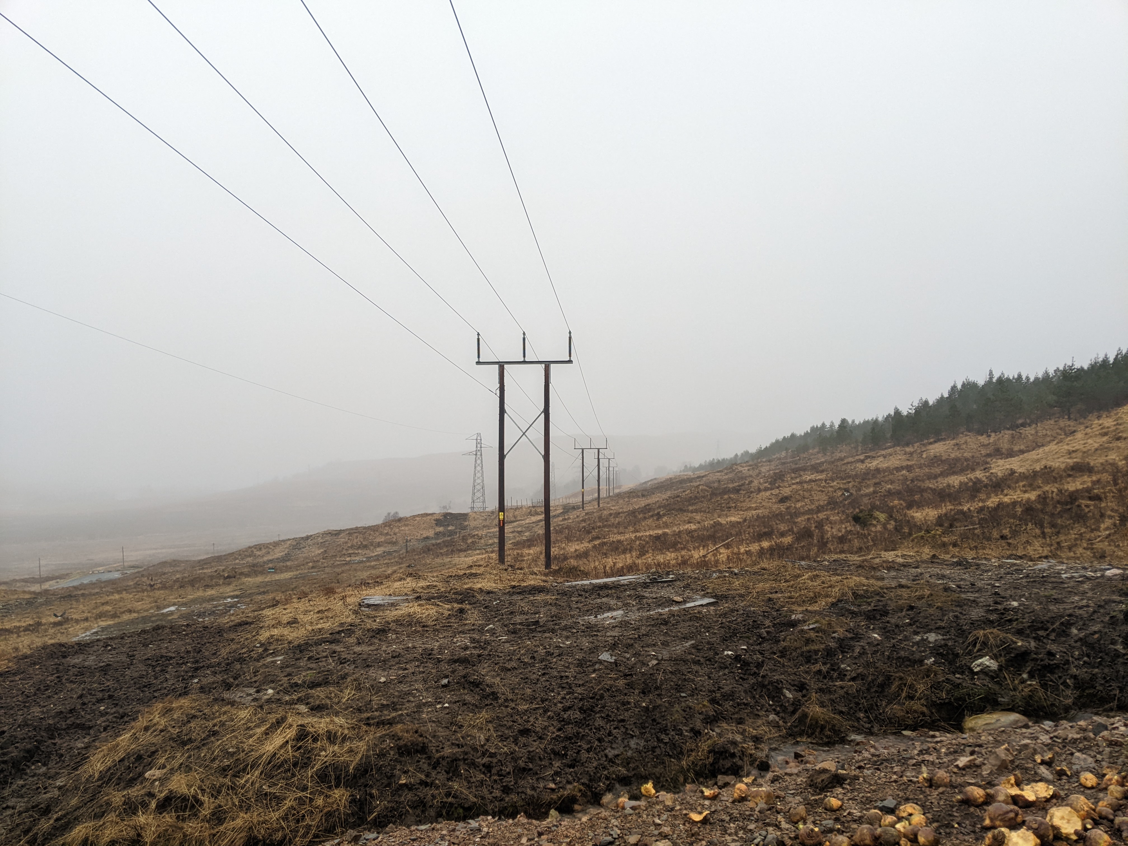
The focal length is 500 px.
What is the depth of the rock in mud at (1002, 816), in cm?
357.0
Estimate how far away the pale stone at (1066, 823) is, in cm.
332.8
